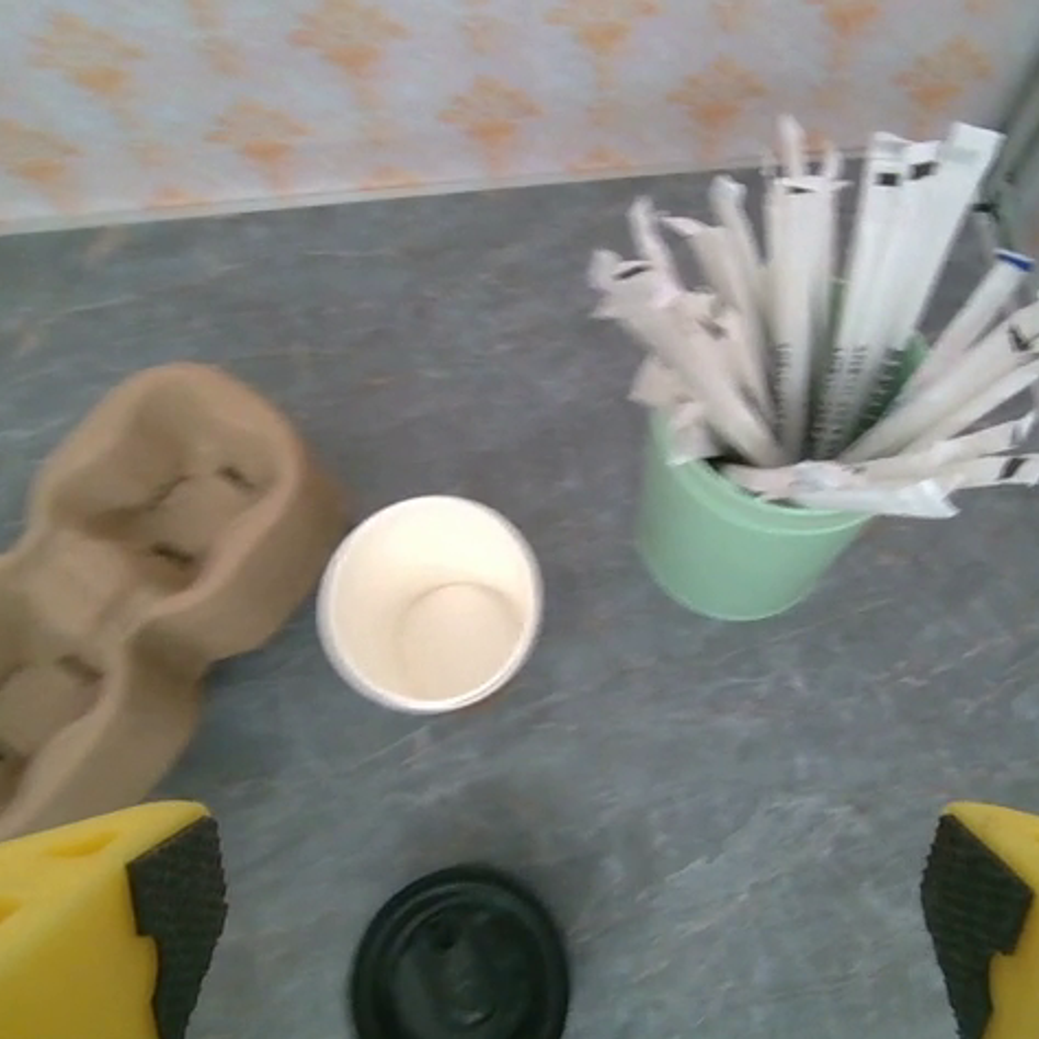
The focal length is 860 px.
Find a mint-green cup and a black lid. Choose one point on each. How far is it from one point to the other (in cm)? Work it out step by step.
Mint-green cup: pixel (739, 557), depth ≈ 36.0 cm
Black lid: pixel (461, 958), depth ≈ 35.9 cm
Gap across the image ≈ 20.6 cm
Depth gap = 36.0 - 35.9 = 0.1 cm
Distance = sqrt(gap across the image^2 + depth gap^2) = sqrt(20.6^2 + 0.1^2) = 20.6 cm
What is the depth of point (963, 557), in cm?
46.1
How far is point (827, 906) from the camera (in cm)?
40.2
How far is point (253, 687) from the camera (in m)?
0.44
